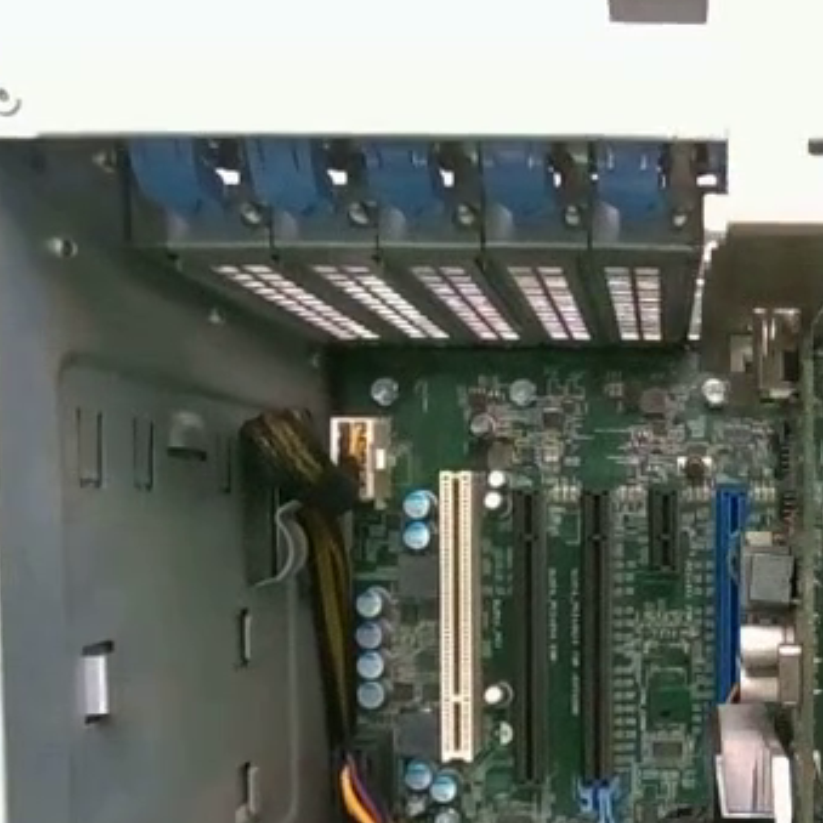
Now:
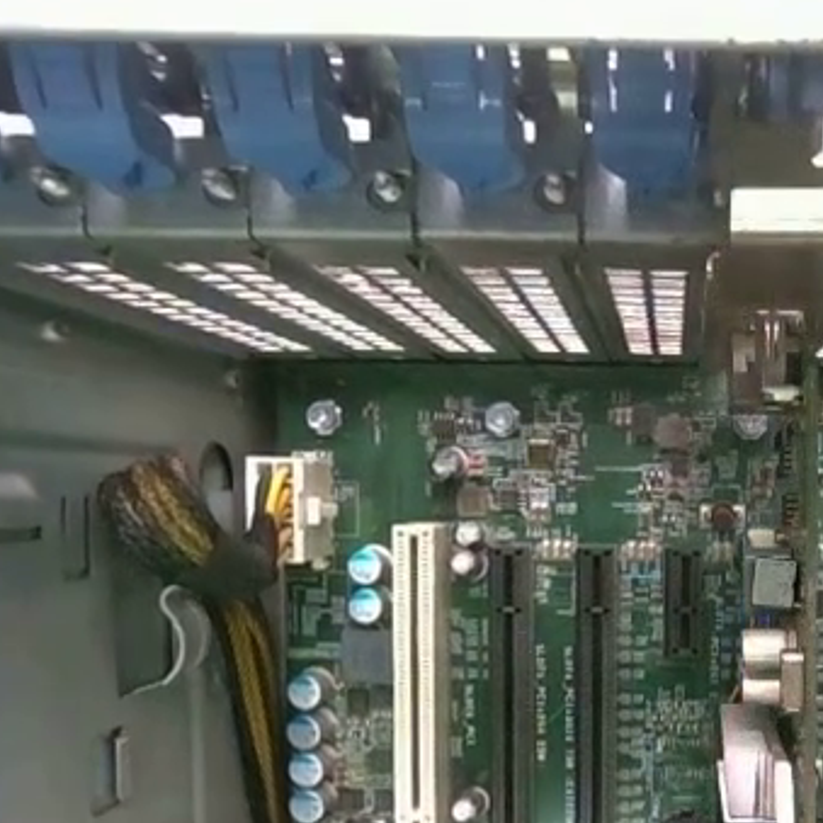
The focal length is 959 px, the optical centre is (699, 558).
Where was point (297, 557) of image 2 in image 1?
[369, 493]
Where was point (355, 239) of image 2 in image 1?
[443, 248]
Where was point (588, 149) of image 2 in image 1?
[594, 190]
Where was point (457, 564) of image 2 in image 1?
[488, 503]
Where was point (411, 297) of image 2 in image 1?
[468, 292]
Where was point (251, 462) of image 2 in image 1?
[334, 421]
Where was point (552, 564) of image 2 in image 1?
[561, 505]
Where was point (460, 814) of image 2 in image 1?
[490, 700]
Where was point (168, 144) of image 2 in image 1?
[330, 188]
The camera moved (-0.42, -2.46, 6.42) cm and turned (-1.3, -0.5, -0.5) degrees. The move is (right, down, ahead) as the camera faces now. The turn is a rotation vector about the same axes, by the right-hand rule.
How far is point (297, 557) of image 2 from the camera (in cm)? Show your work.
Same point in image 1: (369, 493)
Lens distortion: small
Corrected for the turn = (369, 493) rotated by (1.3, 0.5, 0.5) degrees = (378, 468)
Parallax in y = 468 - 557 = -89 px
Pixels from centre = 468 - 558 = -90 px
Depth = (focal length * move down - pixels from centre * move ahead) / parallax = (959 * (-2.46) - (-90) * 6.42) / (-89) = (-2359.14 - (-577.8)) / (-89) = -1781.34 / (-89) = 20.0 cm
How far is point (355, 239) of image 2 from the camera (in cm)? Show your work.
Same point in image 1: (443, 248)
Lens distortion: small
Corrected for the turn = (443, 248) rotated by (1.3, 0.5, 0.5) degrees = (453, 222)
Parallax in x = 453 - 355 = 98 px
Pixels from centre = 453 - 699 = -246 px
Depth = (focal length * move right - pixels from centre * move ahead) / parallax = (959 * (-0.42) - (-246) * 6.42) / 98 = (-402.78 - (-1579.32)) / 98 = 1176.54 / 98 = 12.0 cm
